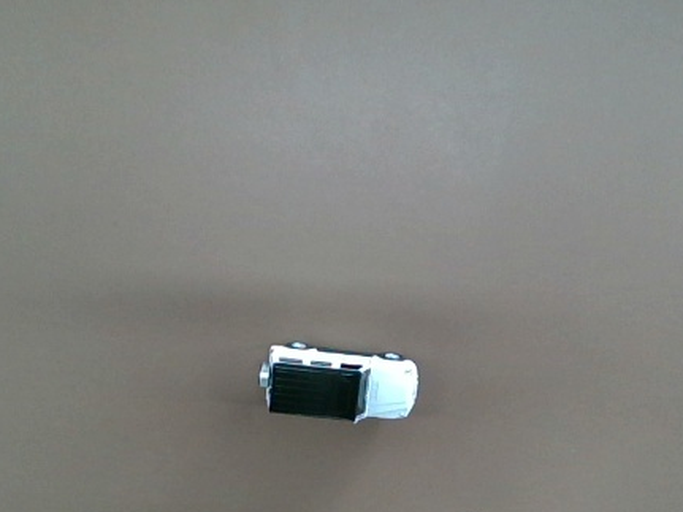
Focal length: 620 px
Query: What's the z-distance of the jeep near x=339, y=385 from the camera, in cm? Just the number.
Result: 48.5
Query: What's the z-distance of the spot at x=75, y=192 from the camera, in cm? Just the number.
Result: 51.7
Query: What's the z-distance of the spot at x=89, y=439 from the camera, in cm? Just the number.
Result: 53.7
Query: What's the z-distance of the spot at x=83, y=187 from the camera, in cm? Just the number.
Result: 51.7
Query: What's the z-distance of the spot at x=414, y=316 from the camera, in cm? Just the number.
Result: 53.2
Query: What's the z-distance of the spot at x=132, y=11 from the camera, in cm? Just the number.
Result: 50.5
